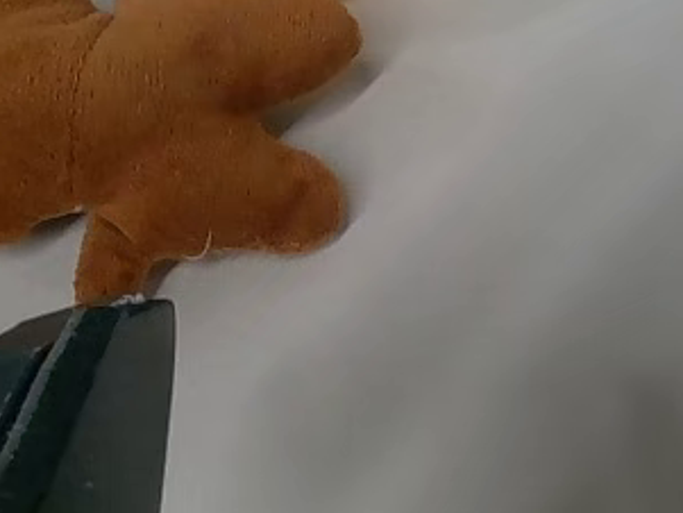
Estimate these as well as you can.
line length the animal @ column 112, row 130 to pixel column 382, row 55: 71 millimetres
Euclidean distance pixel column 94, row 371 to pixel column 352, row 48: 143 millimetres
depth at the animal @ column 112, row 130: 183 millimetres
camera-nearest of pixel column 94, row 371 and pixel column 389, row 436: pixel column 94, row 371
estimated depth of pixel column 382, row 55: 218 millimetres
